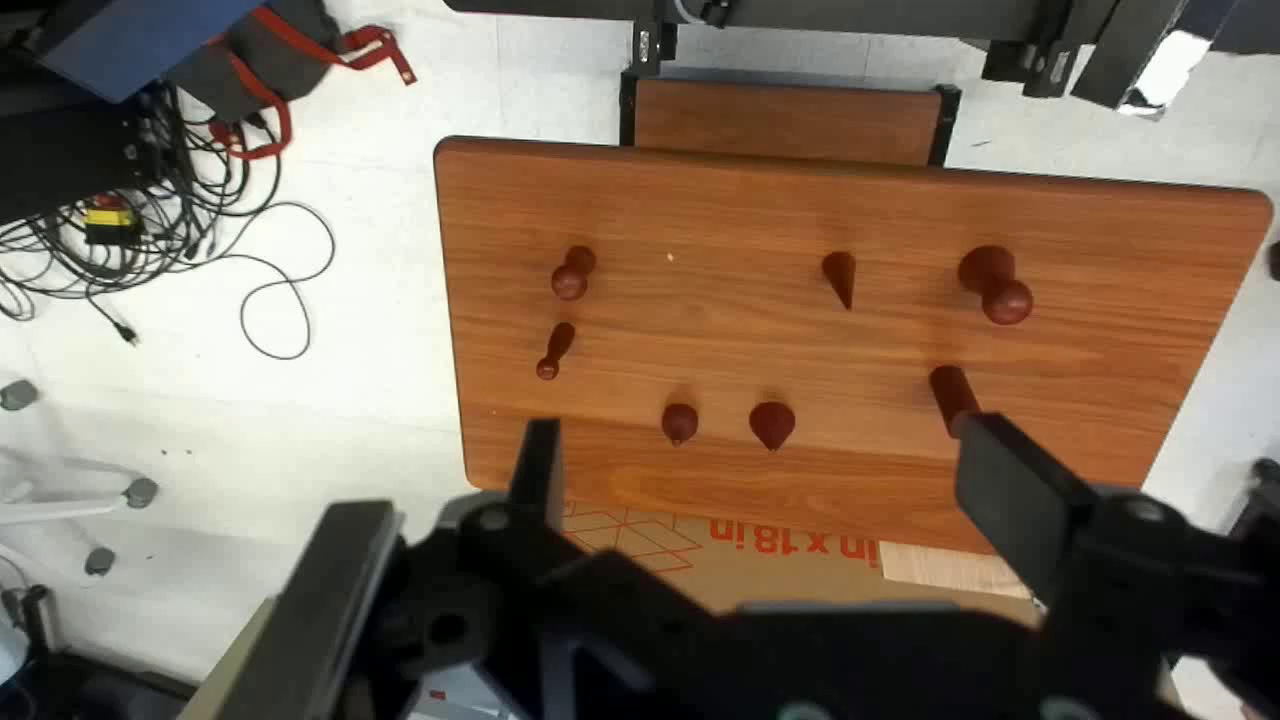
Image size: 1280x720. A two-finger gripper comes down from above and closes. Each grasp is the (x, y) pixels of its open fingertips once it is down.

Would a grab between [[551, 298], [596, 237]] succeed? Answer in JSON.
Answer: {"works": true}

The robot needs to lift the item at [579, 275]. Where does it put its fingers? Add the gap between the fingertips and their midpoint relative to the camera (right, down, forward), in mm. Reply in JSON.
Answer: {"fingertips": [[539, 257], [613, 287]], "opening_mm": 61, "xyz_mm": [-49, -68, 560]}

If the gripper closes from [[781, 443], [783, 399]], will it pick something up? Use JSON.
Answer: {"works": true}

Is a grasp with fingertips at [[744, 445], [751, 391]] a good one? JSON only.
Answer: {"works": false, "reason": "slips"}

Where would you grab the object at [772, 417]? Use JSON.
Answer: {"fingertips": [[731, 417], [811, 433]]}

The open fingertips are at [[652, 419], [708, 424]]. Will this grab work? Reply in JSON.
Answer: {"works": true}

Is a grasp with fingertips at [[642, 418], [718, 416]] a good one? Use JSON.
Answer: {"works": true}

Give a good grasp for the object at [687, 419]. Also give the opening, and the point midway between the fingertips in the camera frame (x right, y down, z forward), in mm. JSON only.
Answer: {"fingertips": [[642, 417], [718, 420]], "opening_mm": 69, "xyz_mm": [35, 52, 656]}

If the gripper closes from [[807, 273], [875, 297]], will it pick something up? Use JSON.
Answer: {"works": true}

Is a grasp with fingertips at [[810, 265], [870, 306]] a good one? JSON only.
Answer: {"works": true}

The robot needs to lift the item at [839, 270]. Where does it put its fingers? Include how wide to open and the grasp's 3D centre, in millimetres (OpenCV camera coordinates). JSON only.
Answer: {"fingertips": [[818, 266], [871, 293]], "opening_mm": 45, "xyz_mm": [151, -60, 540]}

